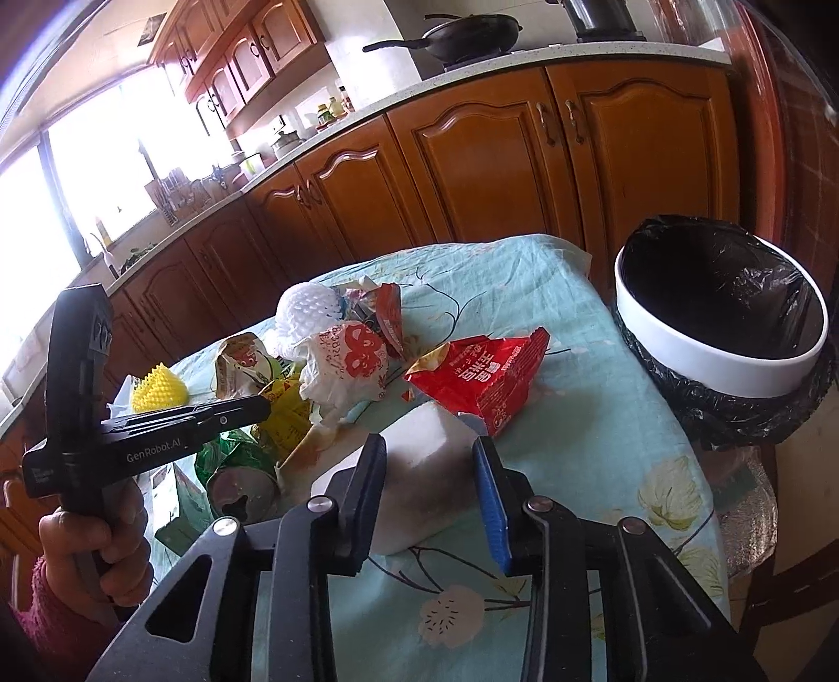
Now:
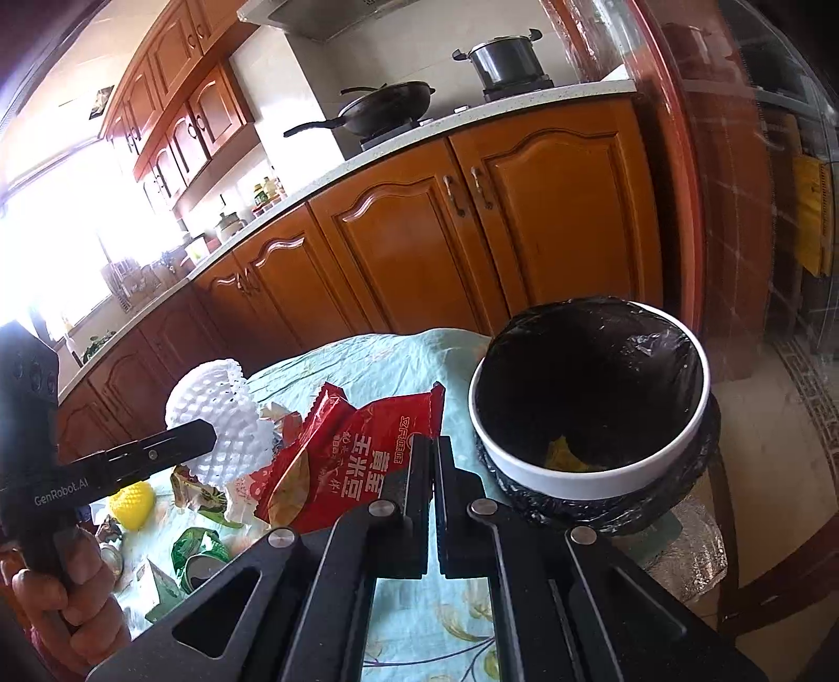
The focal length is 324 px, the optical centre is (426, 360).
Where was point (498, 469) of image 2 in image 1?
[652, 357]
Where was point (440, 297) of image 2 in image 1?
[517, 224]
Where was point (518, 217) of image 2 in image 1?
[608, 156]
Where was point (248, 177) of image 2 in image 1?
[312, 97]
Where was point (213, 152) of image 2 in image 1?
[277, 70]
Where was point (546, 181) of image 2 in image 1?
[639, 127]
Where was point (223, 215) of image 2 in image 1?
[282, 134]
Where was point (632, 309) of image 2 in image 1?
[749, 241]
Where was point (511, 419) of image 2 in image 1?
hidden
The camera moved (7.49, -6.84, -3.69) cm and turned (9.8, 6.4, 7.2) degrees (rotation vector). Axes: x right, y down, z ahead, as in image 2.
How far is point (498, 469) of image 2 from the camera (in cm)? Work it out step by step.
Same point in image 1: (652, 357)
Lens distortion: too large to triangulate
Depth by eye ~ 22.6 cm
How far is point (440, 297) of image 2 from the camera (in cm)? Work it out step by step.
Same point in image 1: (517, 224)
Lens distortion: too large to triangulate
Depth by eye ~ 92.0 cm
